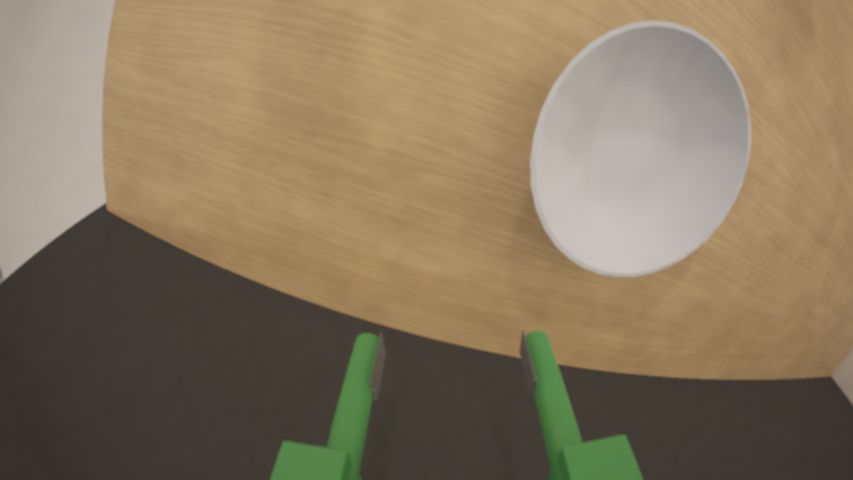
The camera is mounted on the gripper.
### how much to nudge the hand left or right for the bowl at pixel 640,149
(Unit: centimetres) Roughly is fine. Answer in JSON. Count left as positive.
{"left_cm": -13}

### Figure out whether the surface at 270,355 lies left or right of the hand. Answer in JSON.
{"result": "left"}

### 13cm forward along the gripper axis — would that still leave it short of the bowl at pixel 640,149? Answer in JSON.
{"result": false}

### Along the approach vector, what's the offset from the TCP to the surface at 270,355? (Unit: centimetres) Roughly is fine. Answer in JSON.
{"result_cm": 4}

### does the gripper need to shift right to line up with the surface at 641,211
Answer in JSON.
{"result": true}

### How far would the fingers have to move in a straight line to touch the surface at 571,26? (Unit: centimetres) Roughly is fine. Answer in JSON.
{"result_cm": 19}

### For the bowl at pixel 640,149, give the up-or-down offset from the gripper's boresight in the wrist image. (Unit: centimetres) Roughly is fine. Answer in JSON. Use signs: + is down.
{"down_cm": -7}

